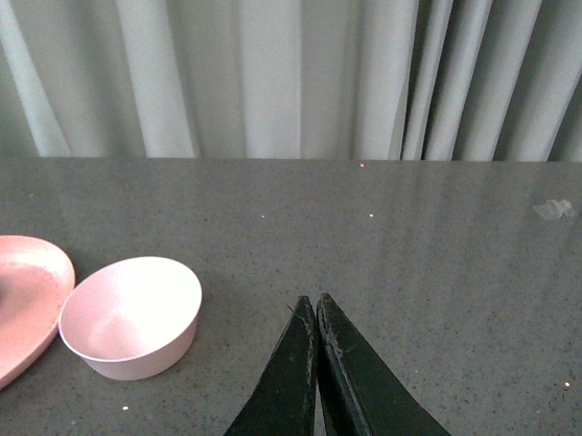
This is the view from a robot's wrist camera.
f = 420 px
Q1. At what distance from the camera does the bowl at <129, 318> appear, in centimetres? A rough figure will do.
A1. About 40 centimetres.

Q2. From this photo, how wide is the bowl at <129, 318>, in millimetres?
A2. About 118 millimetres.

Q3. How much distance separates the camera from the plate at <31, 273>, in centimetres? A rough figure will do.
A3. About 45 centimetres.

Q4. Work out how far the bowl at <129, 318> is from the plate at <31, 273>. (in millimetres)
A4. About 141 millimetres.

